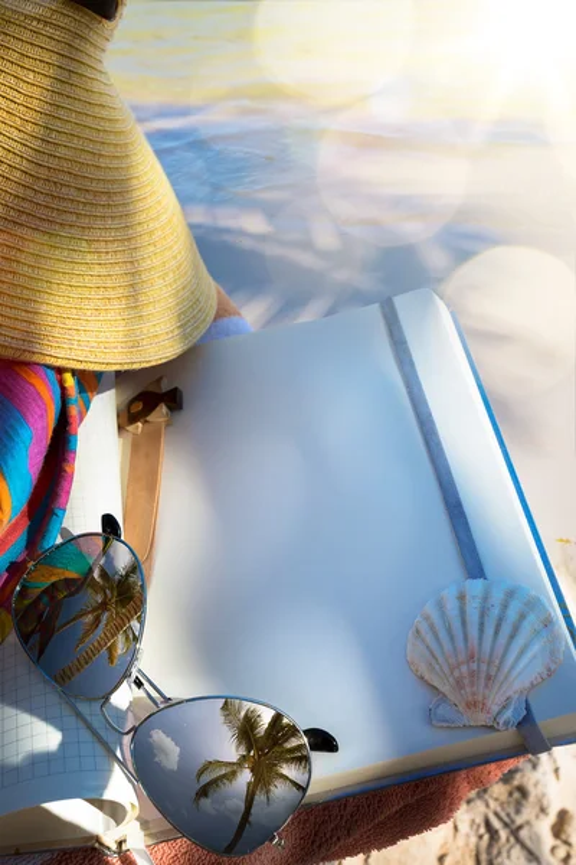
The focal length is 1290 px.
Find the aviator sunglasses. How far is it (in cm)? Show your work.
Position in the image: (179, 737)
Opposite edges: (35, 561), (280, 844)
Apparent span = sqrt((280 - 35)^2 + (844 - 561)^2) = 374 px
True span: about 13.0 cm
Depth = focal length * true span / apparent span = 1290 * 13.0 / 374 = 44.8 cm
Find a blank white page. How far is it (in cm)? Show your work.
Position in the image: (300, 537)
Opposite edges: (278, 329), (326, 783)
Apparent span = sqrt((326 - 278)^2 + (783 - 329)^2) = 457 px
True span: about 18.1 cm
Depth = focal length * true span / apparent span = 1290 * 18.1 / 457 = 51.1 cm
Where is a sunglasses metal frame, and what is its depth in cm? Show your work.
Position in the image: (144, 688)
Opposite edges: (32, 564), (280, 846)
Apparent span = sqrt((280 - 32)^2 + (846 - 564)^2) = 376 px
True span: about 13.8 cm
Depth = focal length * true span / apparent span = 1290 * 13.8 / 376 = 47.3 cm
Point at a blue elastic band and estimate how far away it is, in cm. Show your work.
Position in the image: (447, 488)
Opposite edges: (386, 302), (537, 751)
Apparent span = sqrt((537 - 386)^2 + (751 - 302)^2) = 474 px
True span: about 19.0 cm
Depth = focal length * true span / apparent span = 1290 * 19.0 / 474 = 51.7 cm
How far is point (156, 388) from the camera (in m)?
0.57
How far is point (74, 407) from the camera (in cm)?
49.6
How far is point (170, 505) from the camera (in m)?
0.53
